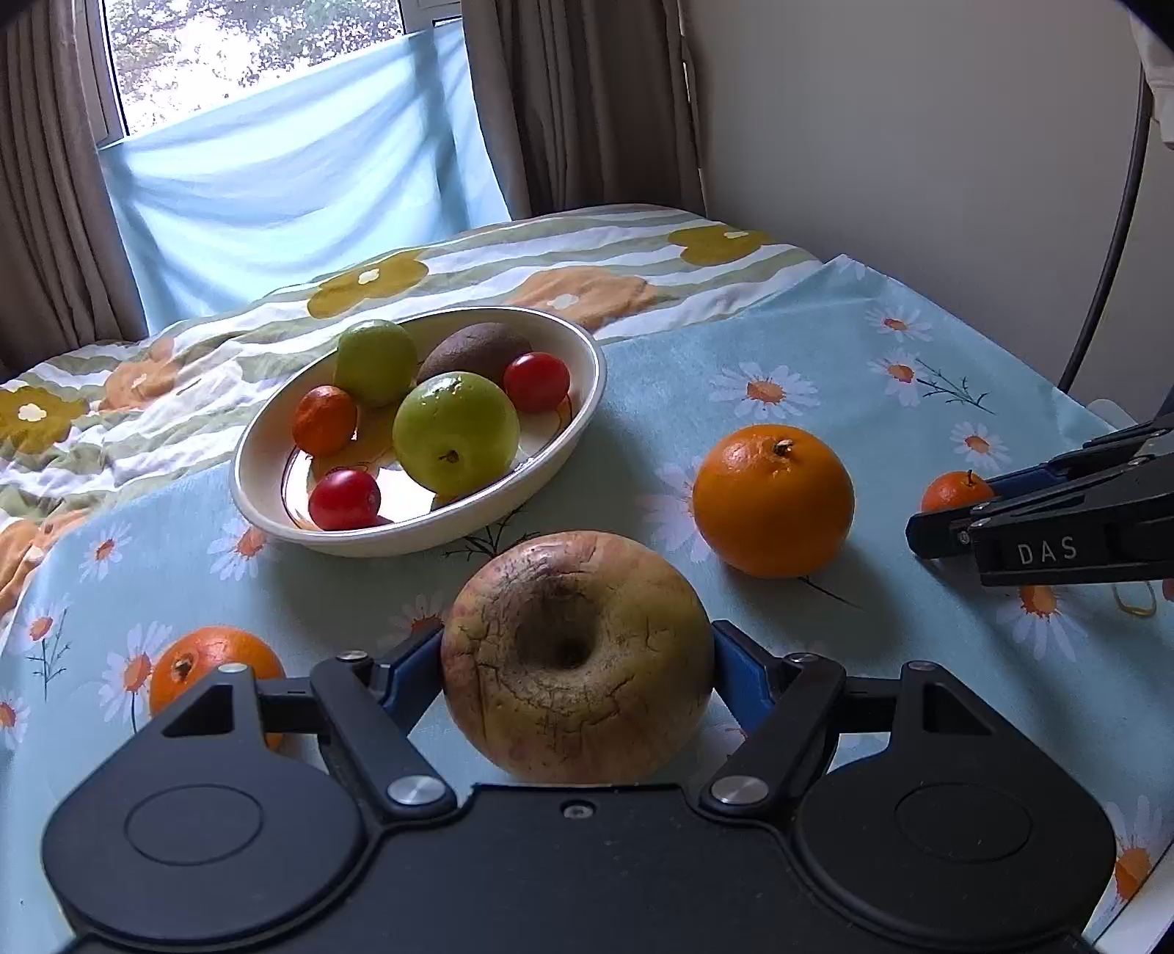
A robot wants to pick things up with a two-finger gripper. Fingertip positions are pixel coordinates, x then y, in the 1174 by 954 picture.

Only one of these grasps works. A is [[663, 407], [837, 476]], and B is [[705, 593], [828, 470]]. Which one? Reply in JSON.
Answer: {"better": "B", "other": "slips"}

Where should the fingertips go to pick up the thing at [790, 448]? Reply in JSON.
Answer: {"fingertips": [[668, 500], [875, 542]]}

